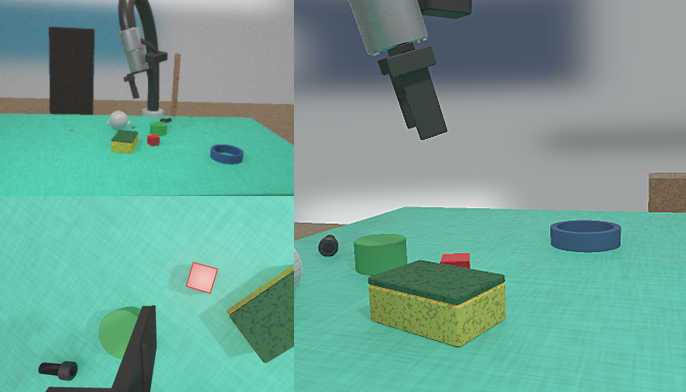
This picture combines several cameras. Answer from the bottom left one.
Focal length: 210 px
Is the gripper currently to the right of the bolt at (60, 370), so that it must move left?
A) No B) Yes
B
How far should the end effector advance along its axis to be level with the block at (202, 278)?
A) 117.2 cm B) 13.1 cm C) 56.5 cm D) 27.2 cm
B
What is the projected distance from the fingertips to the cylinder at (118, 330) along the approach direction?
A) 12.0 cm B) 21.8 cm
A
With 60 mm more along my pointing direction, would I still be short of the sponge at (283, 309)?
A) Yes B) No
A
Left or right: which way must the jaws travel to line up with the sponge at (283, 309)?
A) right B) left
A
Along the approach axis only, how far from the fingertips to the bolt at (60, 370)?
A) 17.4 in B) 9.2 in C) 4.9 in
C
